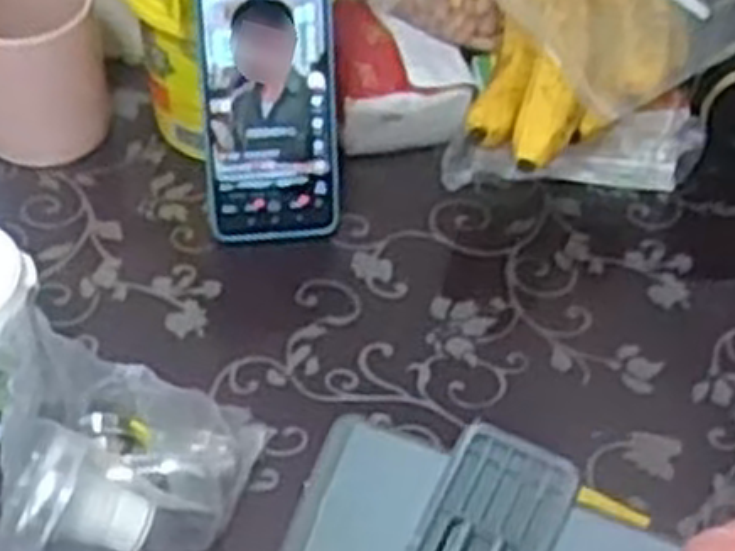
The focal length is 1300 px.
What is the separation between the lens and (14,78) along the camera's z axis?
0.835 m

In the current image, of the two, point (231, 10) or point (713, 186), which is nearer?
point (231, 10)

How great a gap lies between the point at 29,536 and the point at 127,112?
38.1cm

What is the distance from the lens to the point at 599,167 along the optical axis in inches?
34.02

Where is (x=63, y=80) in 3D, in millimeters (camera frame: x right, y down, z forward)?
(-195, -125, 845)

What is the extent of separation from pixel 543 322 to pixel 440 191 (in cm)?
12.6

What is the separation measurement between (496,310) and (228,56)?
220 millimetres

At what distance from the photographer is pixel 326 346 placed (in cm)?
76.7

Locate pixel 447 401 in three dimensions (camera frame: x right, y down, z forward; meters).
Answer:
(0.046, 0.073, 0.745)

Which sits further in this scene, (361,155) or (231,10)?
(361,155)

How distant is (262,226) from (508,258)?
0.155 meters

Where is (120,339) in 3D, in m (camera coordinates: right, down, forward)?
(-0.146, 0.038, 0.765)

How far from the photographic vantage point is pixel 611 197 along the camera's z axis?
86.1cm

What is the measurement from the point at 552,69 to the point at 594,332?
159 millimetres

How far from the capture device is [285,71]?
78.7 cm

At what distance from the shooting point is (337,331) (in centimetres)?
77.6

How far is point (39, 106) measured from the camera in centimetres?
84.4

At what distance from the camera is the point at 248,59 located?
0.783m

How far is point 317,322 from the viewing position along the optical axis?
2.554ft

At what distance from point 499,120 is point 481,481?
1.819 ft

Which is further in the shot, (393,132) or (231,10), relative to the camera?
(393,132)
